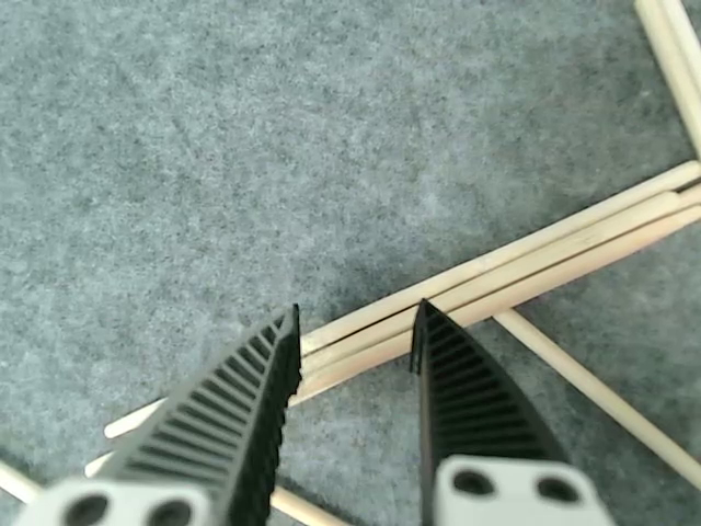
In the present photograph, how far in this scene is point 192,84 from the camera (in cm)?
16.0

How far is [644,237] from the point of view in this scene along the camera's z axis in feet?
0.464

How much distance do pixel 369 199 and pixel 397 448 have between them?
77 mm

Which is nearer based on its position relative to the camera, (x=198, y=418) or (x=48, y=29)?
(x=198, y=418)

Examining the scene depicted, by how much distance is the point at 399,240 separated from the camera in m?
0.154

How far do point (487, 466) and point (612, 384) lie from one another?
0.294 feet

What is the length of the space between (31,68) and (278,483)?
157 mm

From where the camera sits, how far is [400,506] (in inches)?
5.90

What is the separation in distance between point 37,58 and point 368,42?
11.0cm

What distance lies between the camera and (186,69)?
0.161m

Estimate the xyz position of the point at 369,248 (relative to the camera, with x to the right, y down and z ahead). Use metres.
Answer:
(0.006, -0.005, 0.154)

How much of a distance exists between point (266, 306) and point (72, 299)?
6.3 cm

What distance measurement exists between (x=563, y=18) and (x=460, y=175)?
59 mm

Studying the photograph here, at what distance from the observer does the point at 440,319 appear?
4.80 inches

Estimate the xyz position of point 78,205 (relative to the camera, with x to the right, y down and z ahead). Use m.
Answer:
(-0.088, -0.019, 0.161)

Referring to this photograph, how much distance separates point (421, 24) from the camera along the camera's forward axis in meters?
0.157

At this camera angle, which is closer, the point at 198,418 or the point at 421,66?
the point at 198,418

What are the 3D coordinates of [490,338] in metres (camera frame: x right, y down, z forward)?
(0.043, 0.022, 0.150)

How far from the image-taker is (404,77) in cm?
15.6

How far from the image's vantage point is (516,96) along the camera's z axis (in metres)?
0.154
